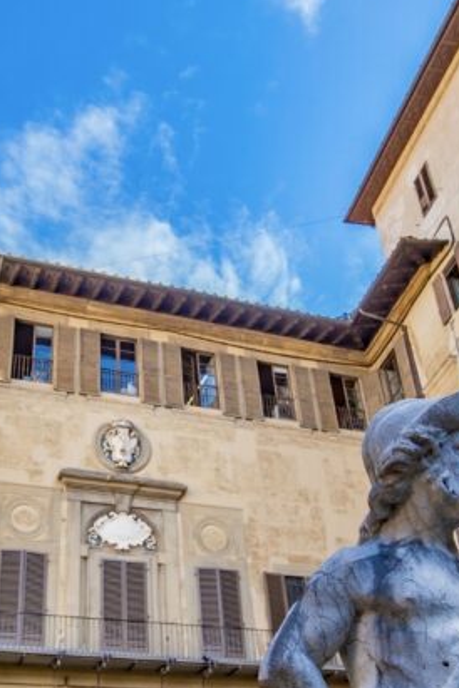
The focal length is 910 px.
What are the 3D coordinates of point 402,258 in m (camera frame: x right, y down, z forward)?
(3.54, -1.72, 19.23)

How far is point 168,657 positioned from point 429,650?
14.0m

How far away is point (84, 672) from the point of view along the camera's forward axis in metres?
15.0

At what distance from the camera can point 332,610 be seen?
232 cm

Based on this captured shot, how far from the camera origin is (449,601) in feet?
7.39

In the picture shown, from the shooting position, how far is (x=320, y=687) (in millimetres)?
2235

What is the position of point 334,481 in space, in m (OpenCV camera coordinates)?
(2.23, 2.99, 19.63)

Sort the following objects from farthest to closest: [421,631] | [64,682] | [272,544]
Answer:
[272,544]
[64,682]
[421,631]

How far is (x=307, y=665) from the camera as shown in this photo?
2213mm

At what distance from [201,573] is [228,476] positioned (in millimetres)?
2302

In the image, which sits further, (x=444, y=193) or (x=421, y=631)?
(x=444, y=193)

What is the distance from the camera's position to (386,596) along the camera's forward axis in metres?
2.27

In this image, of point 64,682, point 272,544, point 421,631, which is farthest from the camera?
point 272,544

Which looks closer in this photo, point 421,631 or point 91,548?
point 421,631

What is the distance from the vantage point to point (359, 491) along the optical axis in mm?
19701

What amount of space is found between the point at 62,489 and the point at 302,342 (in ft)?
23.9

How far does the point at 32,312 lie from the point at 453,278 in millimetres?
8647

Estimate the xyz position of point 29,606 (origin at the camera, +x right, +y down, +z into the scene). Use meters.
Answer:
(-3.49, 4.60, 15.43)

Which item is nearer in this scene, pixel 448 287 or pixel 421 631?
pixel 421 631

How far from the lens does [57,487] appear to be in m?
17.0

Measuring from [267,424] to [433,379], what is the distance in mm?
3645

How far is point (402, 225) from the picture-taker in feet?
68.0

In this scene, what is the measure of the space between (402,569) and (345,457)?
704 inches
